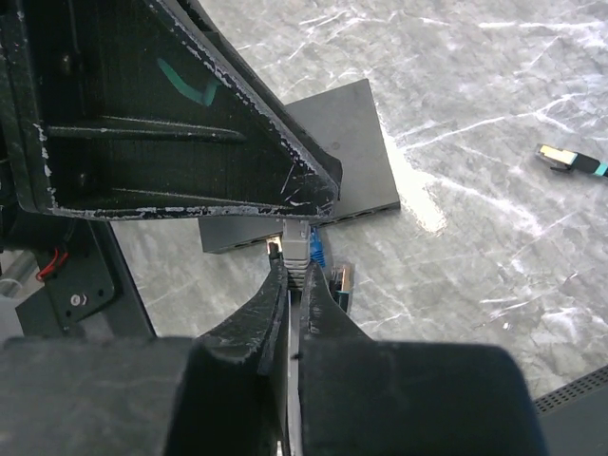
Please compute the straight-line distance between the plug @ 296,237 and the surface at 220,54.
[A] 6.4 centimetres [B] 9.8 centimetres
A
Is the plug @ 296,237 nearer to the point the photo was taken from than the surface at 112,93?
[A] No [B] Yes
A
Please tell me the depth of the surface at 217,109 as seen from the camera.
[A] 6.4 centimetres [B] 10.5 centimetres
B
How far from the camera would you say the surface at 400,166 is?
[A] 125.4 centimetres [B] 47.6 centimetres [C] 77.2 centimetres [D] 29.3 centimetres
D
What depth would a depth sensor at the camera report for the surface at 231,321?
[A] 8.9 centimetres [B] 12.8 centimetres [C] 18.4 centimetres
A
